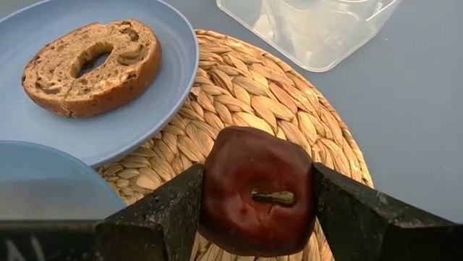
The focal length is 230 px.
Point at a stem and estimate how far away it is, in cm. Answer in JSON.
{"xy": [275, 196], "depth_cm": 9.4}
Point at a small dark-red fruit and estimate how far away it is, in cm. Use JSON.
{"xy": [257, 189], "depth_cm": 9.7}
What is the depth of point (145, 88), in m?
0.198
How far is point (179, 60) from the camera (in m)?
0.207
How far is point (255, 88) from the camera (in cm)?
21.5
